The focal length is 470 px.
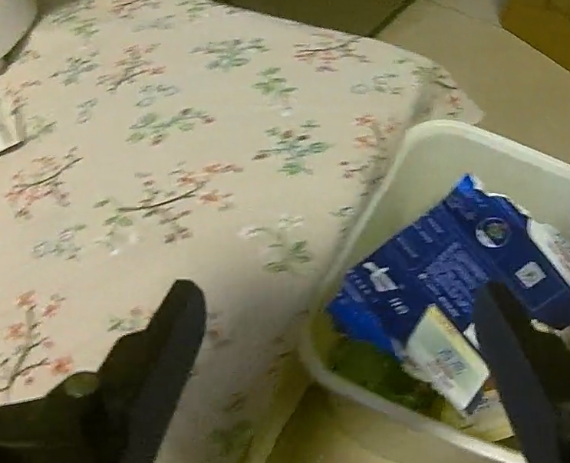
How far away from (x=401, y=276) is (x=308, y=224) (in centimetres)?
11.0

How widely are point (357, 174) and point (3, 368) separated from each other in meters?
0.209

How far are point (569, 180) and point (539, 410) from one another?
0.298 meters

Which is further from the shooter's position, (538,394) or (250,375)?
(250,375)

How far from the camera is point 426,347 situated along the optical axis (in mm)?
293

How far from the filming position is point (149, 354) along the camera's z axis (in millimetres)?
90

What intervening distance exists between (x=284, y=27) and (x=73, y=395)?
1.036ft

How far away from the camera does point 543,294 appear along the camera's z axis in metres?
0.308

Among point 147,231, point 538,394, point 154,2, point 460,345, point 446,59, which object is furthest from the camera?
point 446,59

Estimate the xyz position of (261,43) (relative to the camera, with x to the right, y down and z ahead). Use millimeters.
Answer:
(-19, -135, 322)

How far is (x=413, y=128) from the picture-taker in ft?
0.953

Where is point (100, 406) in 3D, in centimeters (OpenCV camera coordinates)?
(-3.4, 3.2, 7.8)

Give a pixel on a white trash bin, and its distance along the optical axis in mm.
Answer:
(520, 152), 319 mm

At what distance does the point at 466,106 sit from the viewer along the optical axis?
0.344 m

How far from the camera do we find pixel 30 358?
0.197 metres

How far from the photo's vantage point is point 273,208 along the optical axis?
23.7 centimetres

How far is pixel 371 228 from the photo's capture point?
0.861ft

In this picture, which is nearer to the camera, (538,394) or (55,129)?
(538,394)
